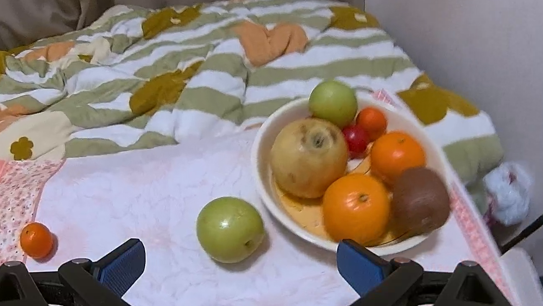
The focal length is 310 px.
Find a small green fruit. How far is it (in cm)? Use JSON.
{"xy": [230, 227], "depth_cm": 23.4}
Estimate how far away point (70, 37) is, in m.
1.03
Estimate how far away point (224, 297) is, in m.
0.24
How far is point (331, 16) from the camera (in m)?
0.93
